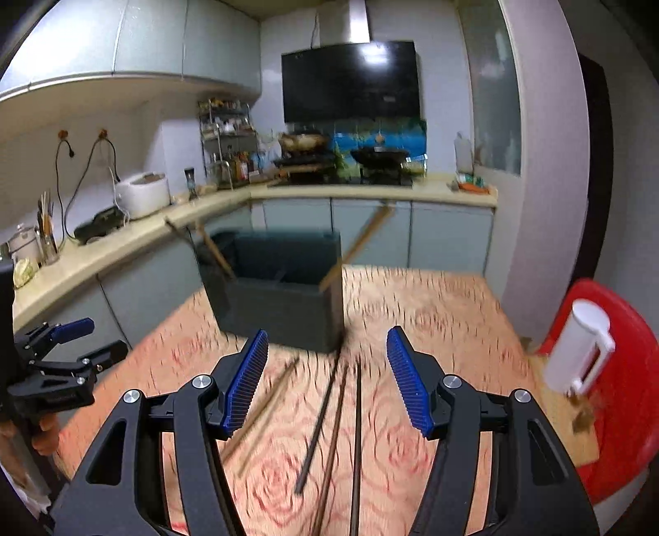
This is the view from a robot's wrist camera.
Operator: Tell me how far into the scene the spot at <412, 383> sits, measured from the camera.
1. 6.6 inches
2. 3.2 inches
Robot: 2
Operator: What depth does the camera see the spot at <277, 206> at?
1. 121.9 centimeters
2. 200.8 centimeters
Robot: 1
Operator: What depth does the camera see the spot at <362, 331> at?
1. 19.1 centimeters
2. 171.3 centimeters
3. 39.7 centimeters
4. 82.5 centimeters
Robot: 3
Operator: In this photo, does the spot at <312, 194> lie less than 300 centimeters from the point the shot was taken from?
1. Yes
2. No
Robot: 1
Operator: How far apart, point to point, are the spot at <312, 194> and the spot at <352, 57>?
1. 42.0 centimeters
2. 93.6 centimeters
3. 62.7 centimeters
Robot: 2
